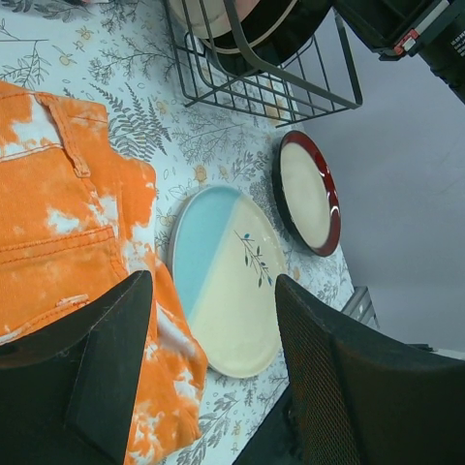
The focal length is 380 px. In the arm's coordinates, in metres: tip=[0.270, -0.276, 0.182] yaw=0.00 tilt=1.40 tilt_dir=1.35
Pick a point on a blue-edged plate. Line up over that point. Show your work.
Blue-edged plate: pixel (227, 257)
Spot straight below the gripper: (18, 326)
Offset right in the picture: about 0.202 m
Offset up in the picture: about 0.104 m
Picture right, in the arm's axes = (cos(yaw), sin(yaw)) = (cos(0.00), sin(0.00)) = (1.000, 0.000)
Picture up, in the arm's axes = (-sin(yaw), cos(yaw)) = (0.000, 1.000)
Move = offset right * picture right + offset up * picture up = 0.202 * (1.000, 0.000) + 0.104 * (0.000, 1.000) = (0.202, 0.104) m
Goal = tip + move = (0.270, -0.276) + (0.202, 0.104) = (0.472, -0.172) m
Length of the move = sqrt(0.202^2 + 0.104^2) = 0.227 m
Lined up already (within 0.02 m)? 0.227 >= 0.02, so no
